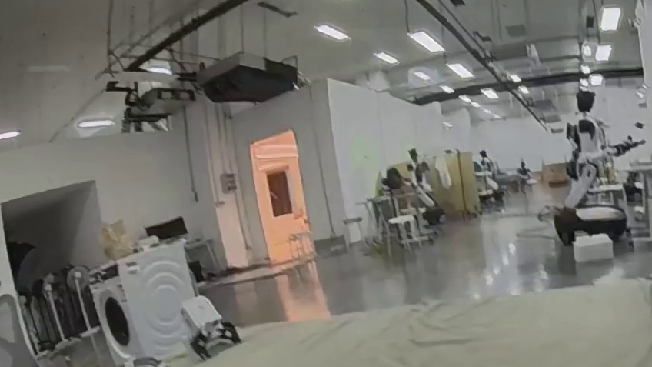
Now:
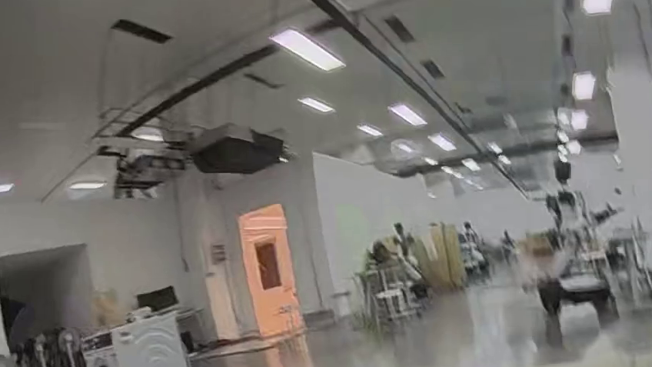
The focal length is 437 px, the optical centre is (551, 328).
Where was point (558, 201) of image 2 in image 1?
[578, 130]
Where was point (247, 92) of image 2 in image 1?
[260, 21]
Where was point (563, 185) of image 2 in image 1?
[584, 114]
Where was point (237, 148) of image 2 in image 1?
[249, 77]
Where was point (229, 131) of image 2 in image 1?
[241, 59]
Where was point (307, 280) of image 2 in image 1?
[319, 207]
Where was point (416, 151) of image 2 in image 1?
[433, 79]
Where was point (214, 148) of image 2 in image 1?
[226, 77]
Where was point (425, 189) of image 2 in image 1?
[441, 117]
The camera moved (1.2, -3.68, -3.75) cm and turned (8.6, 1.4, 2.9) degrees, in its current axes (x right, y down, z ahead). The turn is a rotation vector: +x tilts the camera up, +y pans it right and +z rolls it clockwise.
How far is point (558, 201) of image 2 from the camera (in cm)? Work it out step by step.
Same point in image 1: (578, 130)
Lens distortion: too large to triangulate
Estimated depth ≈ 421.6 cm
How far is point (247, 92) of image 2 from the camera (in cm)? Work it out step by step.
Same point in image 1: (260, 21)
Lens distortion: too large to triangulate
Estimated depth ≈ 571.3 cm
